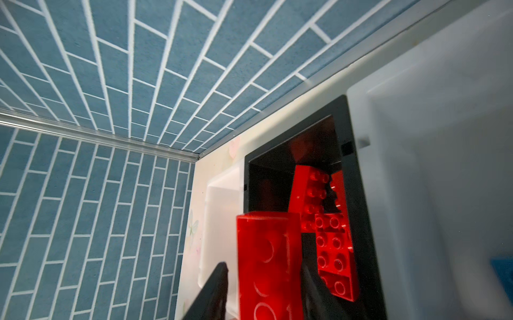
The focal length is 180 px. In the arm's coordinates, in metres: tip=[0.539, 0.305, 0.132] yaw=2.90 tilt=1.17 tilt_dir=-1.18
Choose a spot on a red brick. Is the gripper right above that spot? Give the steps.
Red brick: pixel (267, 265)
Where the gripper would land: (343, 261)
Gap right in the image: about 0.014 m (as if seen from straight overhead; perspective puts the point's pixel left of the landing spot)
Gap up in the image: about 0.003 m
Image right, in the arm's axes = (cos(yaw), sin(yaw)) = (cos(2.90), sin(2.90)) = (-0.971, 0.239)
Image up, in the arm's axes = (-sin(yaw), cos(yaw)) = (-0.239, -0.971)
Move = gap right * image right + gap up * image up = 0.014 * (-0.971, 0.239) + 0.003 * (-0.239, -0.971) = (-0.014, 0.000) m
Target = tip + move = (0.539, 0.305) + (-0.014, 0.000) = (0.525, 0.305) m
Length of the move = sqrt((-0.014)^2 + 0.000^2) = 0.014 m
Lined up (within 0.02 m)? 0.014 < 0.02, so yes
